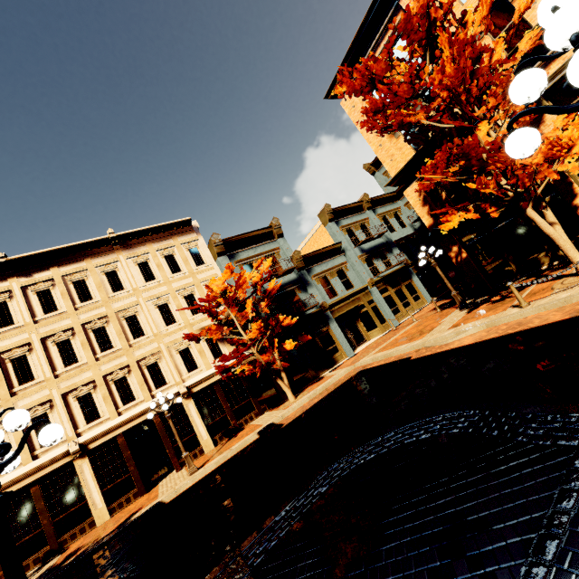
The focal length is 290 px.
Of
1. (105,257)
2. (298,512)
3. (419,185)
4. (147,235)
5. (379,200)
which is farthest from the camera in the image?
(379,200)

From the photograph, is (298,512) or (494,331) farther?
(494,331)

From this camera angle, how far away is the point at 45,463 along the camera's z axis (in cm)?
1248

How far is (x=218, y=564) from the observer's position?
16.5 ft

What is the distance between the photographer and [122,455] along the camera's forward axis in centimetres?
1379

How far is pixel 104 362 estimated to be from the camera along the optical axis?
49.0ft

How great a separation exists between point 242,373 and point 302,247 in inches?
643

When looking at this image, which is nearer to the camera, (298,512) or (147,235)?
(298,512)

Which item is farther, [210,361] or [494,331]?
[210,361]

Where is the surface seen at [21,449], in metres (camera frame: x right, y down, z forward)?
(-3.11, 1.85, 3.35)

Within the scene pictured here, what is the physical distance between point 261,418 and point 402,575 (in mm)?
14143

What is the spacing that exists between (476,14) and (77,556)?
2269cm

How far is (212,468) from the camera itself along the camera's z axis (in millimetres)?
11688

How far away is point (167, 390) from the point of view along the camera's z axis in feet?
51.3

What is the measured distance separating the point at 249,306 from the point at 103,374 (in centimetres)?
810

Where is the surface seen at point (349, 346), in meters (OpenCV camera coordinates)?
(4.21, 3.96, 20.25)

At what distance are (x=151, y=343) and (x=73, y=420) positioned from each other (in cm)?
473

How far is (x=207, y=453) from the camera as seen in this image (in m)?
14.9

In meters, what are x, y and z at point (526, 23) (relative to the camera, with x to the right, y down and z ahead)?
(8.98, -10.08, 10.95)

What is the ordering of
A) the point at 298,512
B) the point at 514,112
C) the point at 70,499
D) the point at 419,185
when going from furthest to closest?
the point at 70,499
the point at 419,185
the point at 514,112
the point at 298,512

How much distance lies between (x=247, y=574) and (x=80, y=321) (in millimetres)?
15378

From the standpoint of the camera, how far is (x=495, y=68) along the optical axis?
917cm

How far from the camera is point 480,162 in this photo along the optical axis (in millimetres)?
8641
